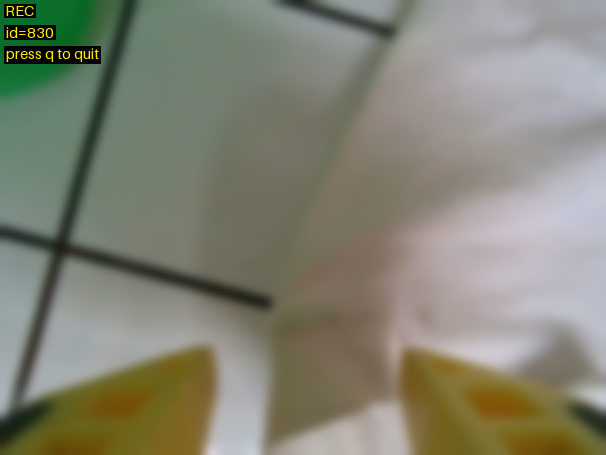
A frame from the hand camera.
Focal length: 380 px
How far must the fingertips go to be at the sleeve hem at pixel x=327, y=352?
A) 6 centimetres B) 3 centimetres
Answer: B)
